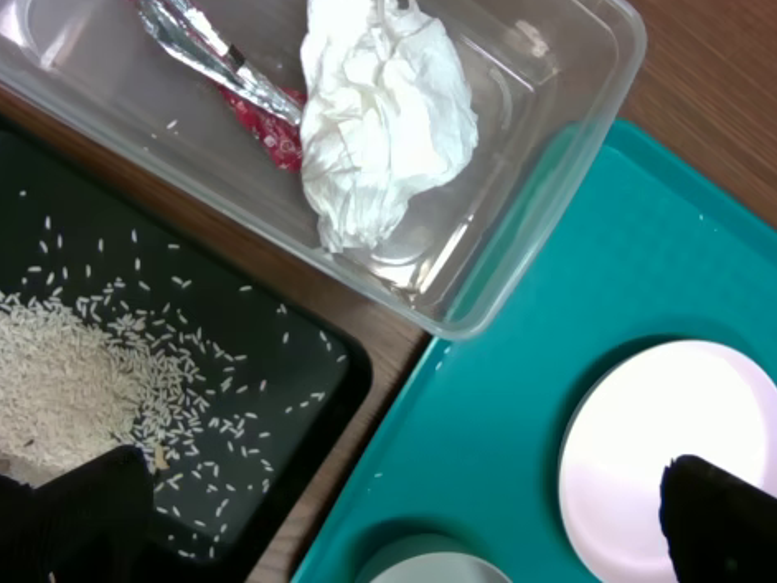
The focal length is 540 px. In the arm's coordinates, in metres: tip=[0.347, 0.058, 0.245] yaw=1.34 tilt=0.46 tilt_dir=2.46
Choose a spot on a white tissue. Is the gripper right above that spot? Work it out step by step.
White tissue: pixel (391, 119)
Where the gripper would land: (327, 322)
Offset right in the image ≈ 0.033 m
Offset up in the image ≈ 0.117 m
Image right, in the arm's axes = (cos(yaw), sin(yaw)) = (cos(1.34), sin(1.34)) = (0.229, 0.973)
Image up, in the arm's axes = (-sin(yaw), cos(yaw)) = (-0.973, 0.229)
Move = offset right × image right + offset up × image up = 0.033 × (0.229, 0.973) + 0.117 × (-0.973, 0.229) = (-0.106, 0.059) m
Goal = tip + move = (0.347, 0.058) + (-0.106, 0.059) = (0.241, 0.117) m
Distance to move = √((-0.106)² + 0.059²) = 0.121 m
Lined up (within 0.02 m)? 0.121 ≥ 0.02, so no
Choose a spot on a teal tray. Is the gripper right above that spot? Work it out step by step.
Teal tray: pixel (662, 268)
Where the gripper would land: (327, 322)
Offset right in the image ≈ 0.239 m
Offset up in the image ≈ 0.036 m
Image right, in the arm's axes = (cos(yaw), sin(yaw)) = (cos(1.34), sin(1.34)) = (0.229, 0.973)
Image up, in the arm's axes = (-sin(yaw), cos(yaw)) = (-0.973, 0.229)
Move = offset right × image right + offset up × image up = 0.239 × (0.229, 0.973) + 0.036 × (-0.973, 0.229) = (0.020, 0.241) m
Goal = tip + move = (0.347, 0.058) + (0.020, 0.241) = (0.367, 0.299) m
Distance to move = √(0.020² + 0.241²) = 0.242 m
Lined up (within 0.02 m)? 0.242 ≥ 0.02, so no
